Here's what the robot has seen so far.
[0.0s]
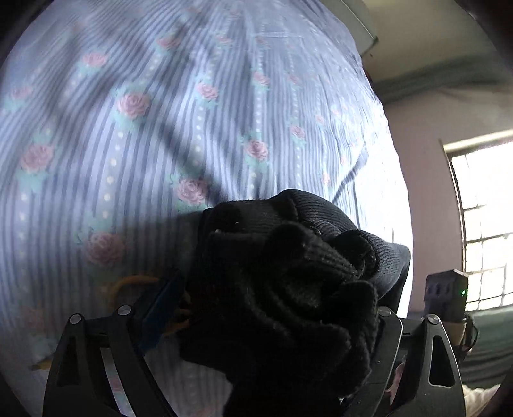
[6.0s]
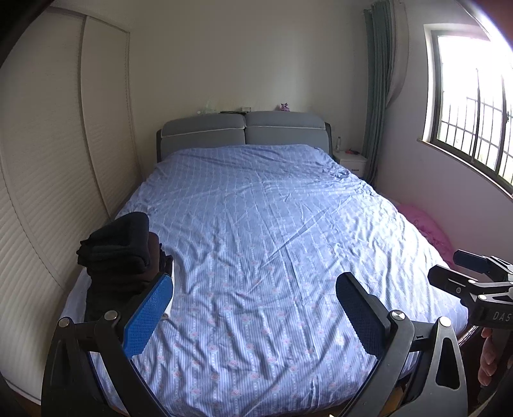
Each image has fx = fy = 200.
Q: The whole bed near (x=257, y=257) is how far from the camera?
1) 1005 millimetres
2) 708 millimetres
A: 2) 708 millimetres
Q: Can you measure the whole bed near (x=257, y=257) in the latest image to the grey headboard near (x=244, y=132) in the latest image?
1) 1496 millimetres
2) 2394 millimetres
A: 1) 1496 millimetres
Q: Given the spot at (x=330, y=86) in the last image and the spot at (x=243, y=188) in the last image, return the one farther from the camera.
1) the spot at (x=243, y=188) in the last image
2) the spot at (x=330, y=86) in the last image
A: 2) the spot at (x=330, y=86) in the last image
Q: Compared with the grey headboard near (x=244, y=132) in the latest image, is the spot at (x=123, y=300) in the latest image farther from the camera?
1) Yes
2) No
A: 2) No
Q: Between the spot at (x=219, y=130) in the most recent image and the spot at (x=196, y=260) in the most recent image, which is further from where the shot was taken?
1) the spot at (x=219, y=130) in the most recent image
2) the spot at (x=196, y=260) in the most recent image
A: 1) the spot at (x=219, y=130) in the most recent image
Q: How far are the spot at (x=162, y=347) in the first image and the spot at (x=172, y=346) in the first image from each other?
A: 6 millimetres.
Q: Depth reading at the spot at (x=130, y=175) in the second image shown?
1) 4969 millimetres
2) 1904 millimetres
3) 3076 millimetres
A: 2) 1904 millimetres
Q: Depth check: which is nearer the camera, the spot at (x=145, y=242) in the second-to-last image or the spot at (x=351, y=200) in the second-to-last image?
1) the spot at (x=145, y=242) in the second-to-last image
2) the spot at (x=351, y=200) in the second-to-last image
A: 1) the spot at (x=145, y=242) in the second-to-last image
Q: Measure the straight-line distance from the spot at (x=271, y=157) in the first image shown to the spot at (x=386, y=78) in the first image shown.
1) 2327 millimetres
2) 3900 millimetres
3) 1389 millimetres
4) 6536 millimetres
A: 1) 2327 millimetres
